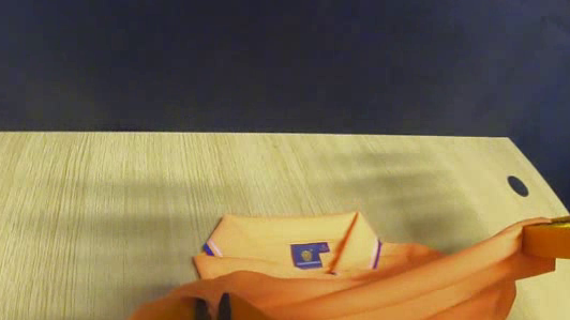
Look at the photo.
The depth of the spot at [304, 224] is 35.5 cm.
Measured from the camera, the spot at [240, 241] is 31.7 cm away.
From where the picture was taken, the spot at [6, 142] is about 32.6 cm away.
The distance between the lens and the spot at [329, 110] is 46.6 cm.
As for the spot at [207, 139] and the spot at [104, 295], the farther away is the spot at [207, 139].
In the real scene, the spot at [329, 110] and the spot at [6, 142] are separated by 43.5 cm, point to point.
From the viewpoint of this photo, the spot at [113, 131] is 39.5 cm away.
